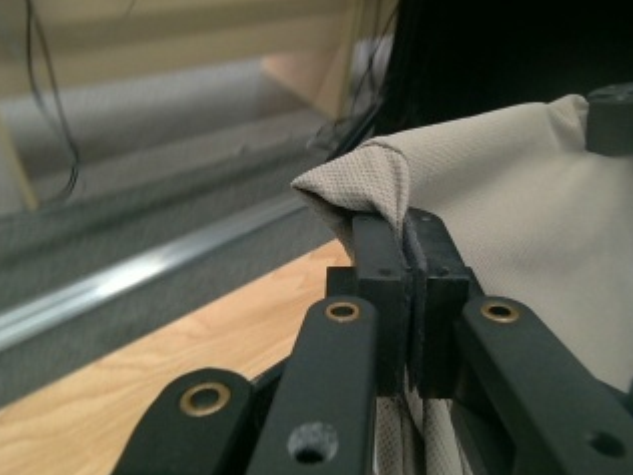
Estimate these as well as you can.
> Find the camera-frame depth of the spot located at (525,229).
About 15.6cm from the camera.
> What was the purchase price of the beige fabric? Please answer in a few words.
The photo cannot tell.
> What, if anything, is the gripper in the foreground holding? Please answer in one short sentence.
The gripper is holding a piece of beige fabric.
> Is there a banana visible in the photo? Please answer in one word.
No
